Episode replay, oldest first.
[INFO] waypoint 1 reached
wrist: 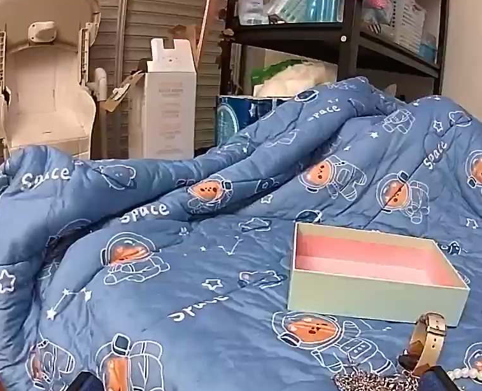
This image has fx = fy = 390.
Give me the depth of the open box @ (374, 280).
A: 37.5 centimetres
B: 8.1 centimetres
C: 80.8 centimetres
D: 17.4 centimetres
A

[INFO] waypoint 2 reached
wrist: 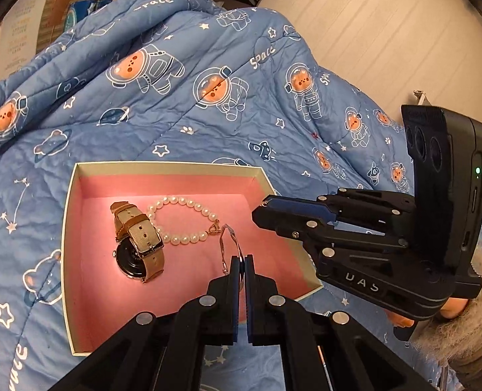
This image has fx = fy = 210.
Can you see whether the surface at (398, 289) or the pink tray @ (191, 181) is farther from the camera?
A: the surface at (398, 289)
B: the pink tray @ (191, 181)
B

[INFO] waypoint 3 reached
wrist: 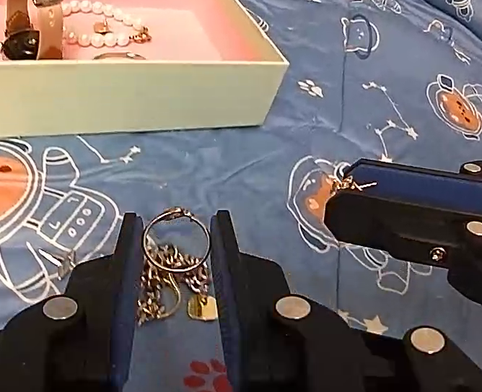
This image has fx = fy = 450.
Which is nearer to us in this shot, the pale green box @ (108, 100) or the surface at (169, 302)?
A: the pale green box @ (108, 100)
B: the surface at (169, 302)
B

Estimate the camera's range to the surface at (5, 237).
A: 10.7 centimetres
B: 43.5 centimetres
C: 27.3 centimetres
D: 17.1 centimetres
D

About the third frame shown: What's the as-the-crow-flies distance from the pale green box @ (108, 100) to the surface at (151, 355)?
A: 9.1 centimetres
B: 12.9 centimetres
B

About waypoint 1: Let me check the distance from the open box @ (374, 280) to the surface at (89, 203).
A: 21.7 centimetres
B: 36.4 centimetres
B

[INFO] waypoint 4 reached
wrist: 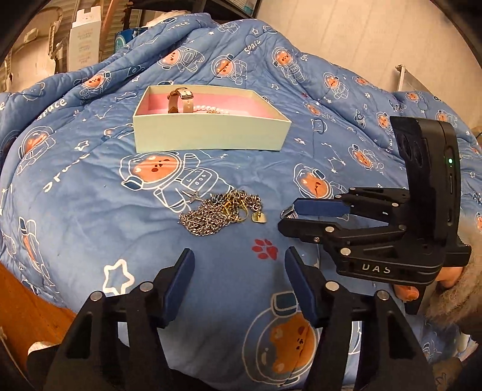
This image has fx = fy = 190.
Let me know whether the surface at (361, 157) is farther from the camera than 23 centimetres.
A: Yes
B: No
A

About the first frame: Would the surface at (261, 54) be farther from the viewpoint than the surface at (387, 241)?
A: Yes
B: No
A

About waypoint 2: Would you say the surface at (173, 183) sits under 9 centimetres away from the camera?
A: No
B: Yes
A

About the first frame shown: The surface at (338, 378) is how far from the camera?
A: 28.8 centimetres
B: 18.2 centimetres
A

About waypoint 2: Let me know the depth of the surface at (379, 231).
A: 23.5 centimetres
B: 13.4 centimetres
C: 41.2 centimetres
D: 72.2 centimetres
B

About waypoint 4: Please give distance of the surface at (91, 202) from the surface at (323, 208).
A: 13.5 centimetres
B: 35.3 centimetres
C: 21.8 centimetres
C

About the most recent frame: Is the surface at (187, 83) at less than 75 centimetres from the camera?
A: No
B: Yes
B

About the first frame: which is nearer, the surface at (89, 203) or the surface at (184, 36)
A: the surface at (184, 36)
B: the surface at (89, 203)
B

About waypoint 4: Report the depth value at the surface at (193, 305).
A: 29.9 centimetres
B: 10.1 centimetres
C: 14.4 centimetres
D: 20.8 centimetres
B

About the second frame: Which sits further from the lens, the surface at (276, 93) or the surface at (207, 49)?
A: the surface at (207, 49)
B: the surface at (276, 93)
B

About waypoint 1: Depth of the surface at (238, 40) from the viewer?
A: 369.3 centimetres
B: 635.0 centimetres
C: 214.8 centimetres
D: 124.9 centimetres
D

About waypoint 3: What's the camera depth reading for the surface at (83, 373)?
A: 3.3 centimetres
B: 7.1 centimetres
B

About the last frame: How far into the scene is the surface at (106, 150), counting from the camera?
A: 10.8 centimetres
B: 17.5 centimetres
B

